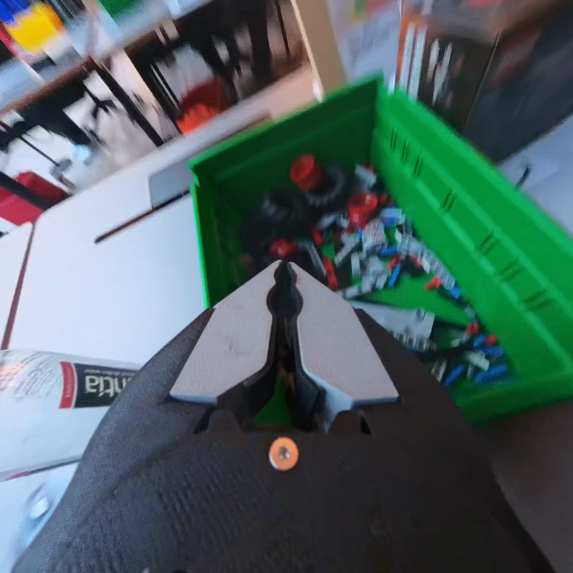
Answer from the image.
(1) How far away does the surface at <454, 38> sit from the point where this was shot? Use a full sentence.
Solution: The surface at <454, 38> is at a depth of 16.9cm.
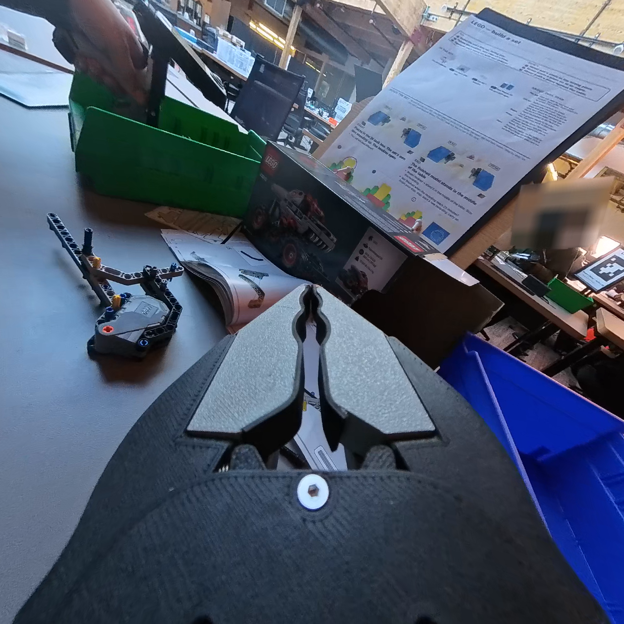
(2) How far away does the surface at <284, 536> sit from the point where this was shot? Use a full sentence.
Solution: The surface at <284, 536> is at a depth of 4.4cm.
